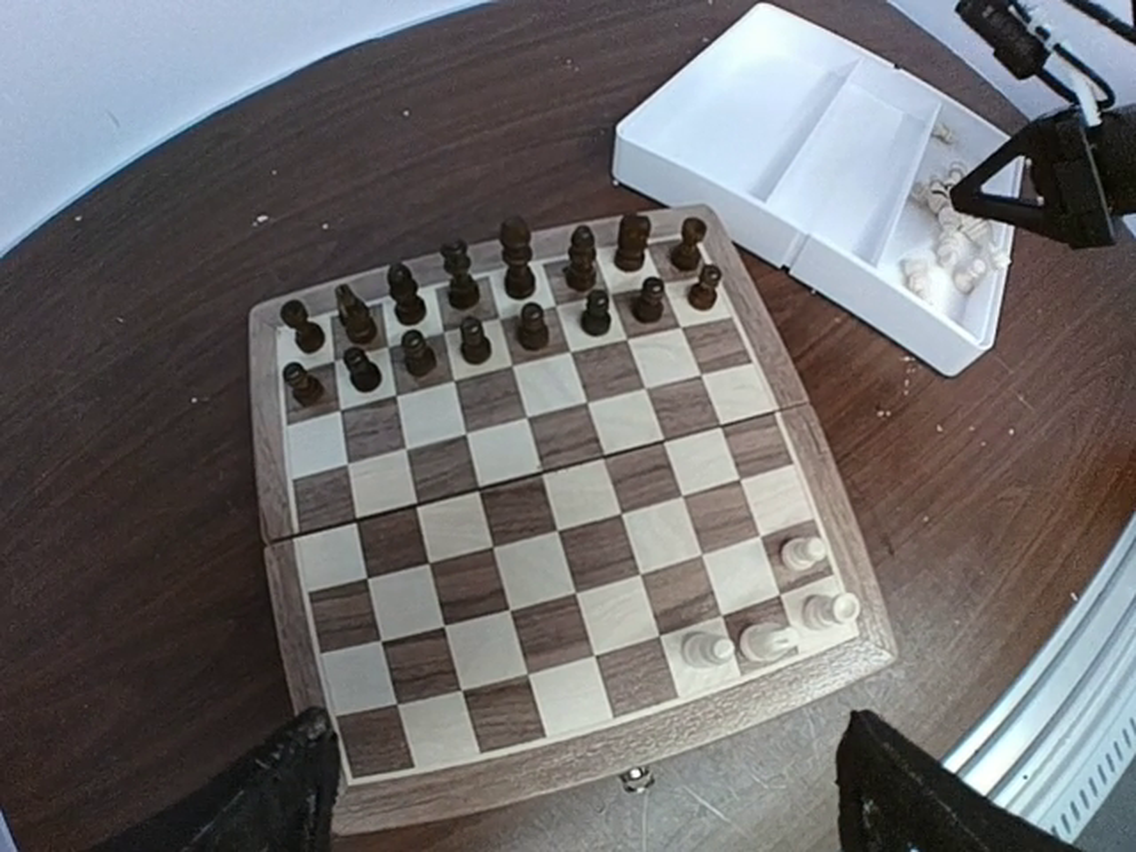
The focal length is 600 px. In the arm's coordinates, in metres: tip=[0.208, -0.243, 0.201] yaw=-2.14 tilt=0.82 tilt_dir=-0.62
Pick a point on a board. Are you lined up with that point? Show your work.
Board: at (503, 536)
Where the gripper would land if lowered vertically: (569, 708)
Gap right in the picture: about -0.032 m
Gap up in the picture: about 0.077 m
Picture right, in the arm's axes = (cos(yaw), sin(yaw)) = (cos(-2.14), sin(-2.14)) = (-0.539, -0.842)
Picture up, in the arm's axes = (-sin(yaw), cos(yaw)) = (0.842, -0.539)
Move = gap right * picture right + gap up * picture up = -0.032 * (-0.539, -0.842) + 0.077 * (0.842, -0.539) = (0.082, -0.015) m
Target = tip + move = (0.208, -0.243) + (0.082, -0.015) = (0.290, -0.258) m
Length of the move = sqrt(0.082^2 + (-0.015)^2) = 0.083 m
Lined up (within 0.02 m)? 0.083 >= 0.02, so no
